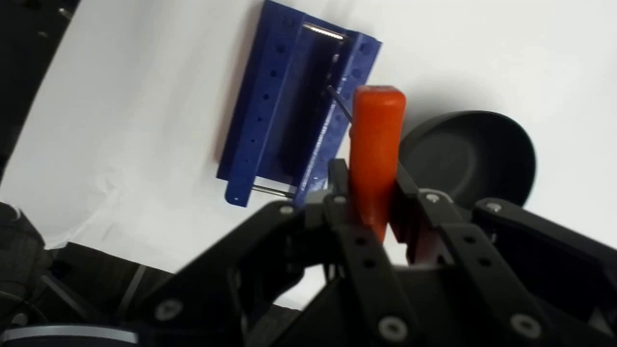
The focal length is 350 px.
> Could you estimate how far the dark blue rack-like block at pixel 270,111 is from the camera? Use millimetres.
I'd estimate 337 mm.
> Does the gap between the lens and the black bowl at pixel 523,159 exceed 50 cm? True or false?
false
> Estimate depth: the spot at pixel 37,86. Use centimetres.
Estimated at 34.4 cm.
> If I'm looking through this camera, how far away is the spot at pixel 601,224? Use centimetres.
I'd estimate 47.3 cm.
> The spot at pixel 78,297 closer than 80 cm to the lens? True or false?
false
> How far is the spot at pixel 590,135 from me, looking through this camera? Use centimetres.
About 41.7 cm.
